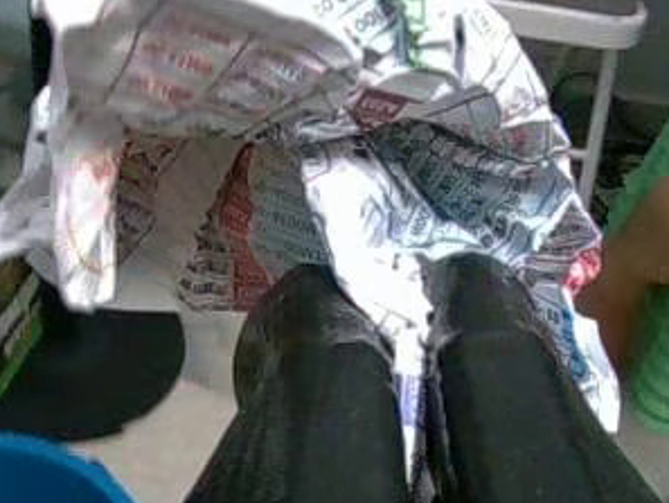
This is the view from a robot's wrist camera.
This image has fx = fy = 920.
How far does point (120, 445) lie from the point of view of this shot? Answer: Point (120, 445) sits about 97.2 cm away.
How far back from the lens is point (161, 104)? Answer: About 8.5 cm from the camera.
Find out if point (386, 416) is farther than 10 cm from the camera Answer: No
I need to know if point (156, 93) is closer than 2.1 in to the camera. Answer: No
